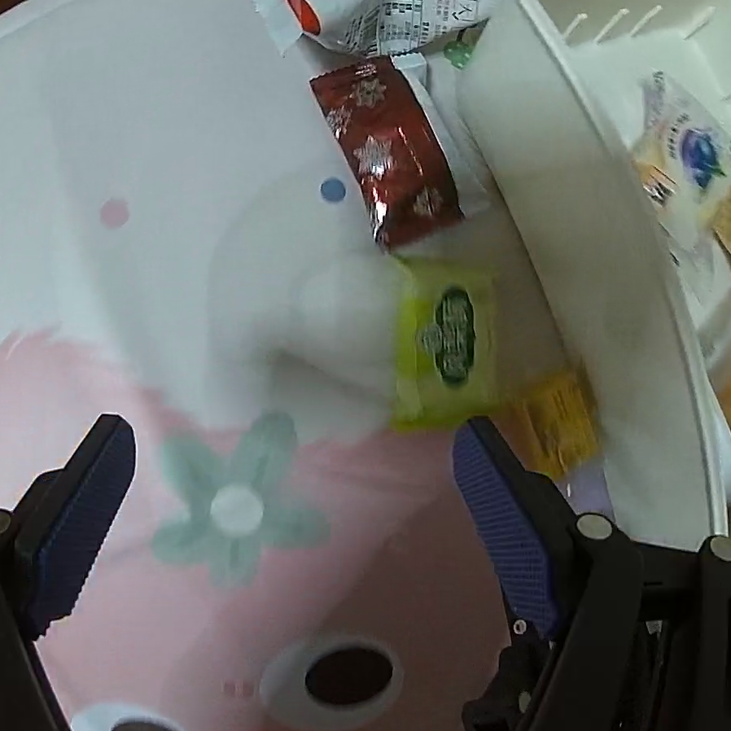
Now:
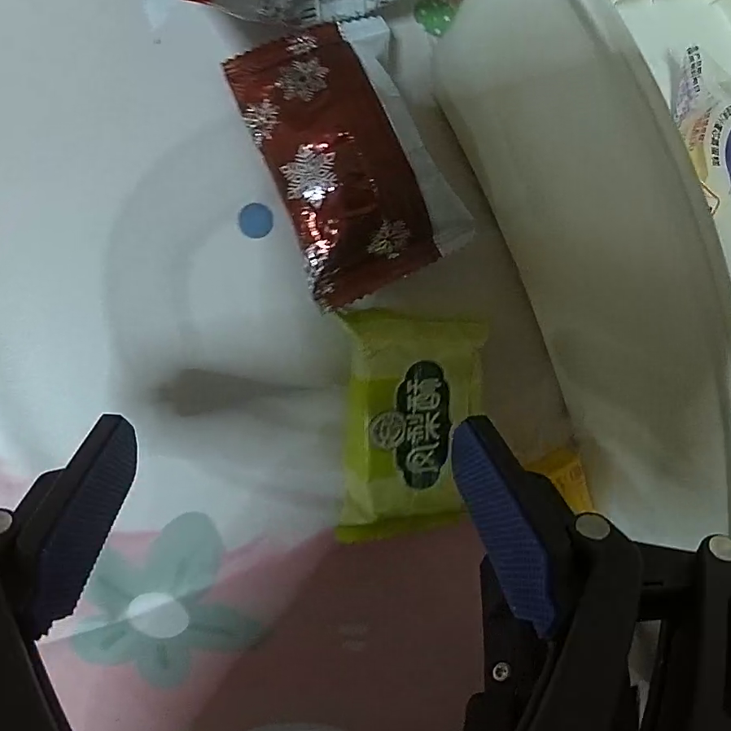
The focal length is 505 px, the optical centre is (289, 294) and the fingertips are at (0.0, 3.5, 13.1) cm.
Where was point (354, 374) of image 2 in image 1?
[403, 297]
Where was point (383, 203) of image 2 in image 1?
[424, 178]
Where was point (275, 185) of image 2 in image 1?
[348, 164]
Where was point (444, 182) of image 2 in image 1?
[466, 165]
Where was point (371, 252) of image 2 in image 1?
[416, 212]
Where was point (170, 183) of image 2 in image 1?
[272, 161]
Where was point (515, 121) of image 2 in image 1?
[514, 137]
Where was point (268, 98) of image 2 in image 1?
[344, 105]
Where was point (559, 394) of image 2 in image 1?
[555, 328]
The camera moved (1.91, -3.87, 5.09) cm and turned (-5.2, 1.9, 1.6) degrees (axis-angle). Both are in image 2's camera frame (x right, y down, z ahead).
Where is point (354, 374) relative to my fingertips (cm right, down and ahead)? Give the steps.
In image 1: (403, 297)
Lens distortion: small
Without the rotation = (403, 297) rotated by (5.2, -1.9, -1.6) degrees = (385, 248)
Disparity in y = 248 − 374 = -126 px
Pixels from centre = 248 − 294 = -46 px
Depth = (focal length × move down − pixels from centre × move ahead) ÷ disparity = (505 × (-3.87) − (-46) × 5.09) ÷ (-126) = (-1954.35 − (-234.14)) ÷ (-126) = -1720.21 ÷ (-126) = 13.7 cm
Right of the camera = (x − centre x) × depth ÷ focal length = (354 − 289) × 13.7 ÷ 505 = 1.8 cm
Down from the camera = (y − centre y) × depth ÷ focal length = (374 − 294) × 13.7 ÷ 505 = 2.2 cm
From the fingertips = (right, down, depth) − fingertips = (1.8, 2.2, 13.7) − (0.0, 3.5, 13.1) = (1.8, -1.3, 0.6) cm
If I closed now, would that point be between the fingertips? maybe
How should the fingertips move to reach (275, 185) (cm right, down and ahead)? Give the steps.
In image 1: (348, 164)
Lens distortion: small
Without the rotation = (348, 164) rotated by (5.2, -1.9, -1.6) degrees = (328, 113)
Disparity in y = 113 − 185 = -72 px
Pixels from centre = 113 − 294 = -181 px
Depth = (focal length × move down − pixels from centre × move ahead) ÷ disparity = (505 × (-3.87) − (-181) × 5.09) ÷ (-72) = (-1954.35 − (-921.29)) ÷ (-72) = -1033.06 ÷ (-72) = 14.3 cm
Right of the camera = (x − centre x) × depth ÷ focal length = (275 − 289) × 14.3 ÷ 505 = -0.4 cm
Down from the camera = (y − centre y) × depth ÷ focal length = (185 − 294) × 14.3 ÷ 505 = -3.1 cm
From the fingertips = (right, down, depth) − fingertips = (-0.4, -3.1, 14.3) − (0.0, 3.5, 13.1) = (-0.4, -6.6, 1.2) cm
If I closed now, would that point be between the fingertips? no
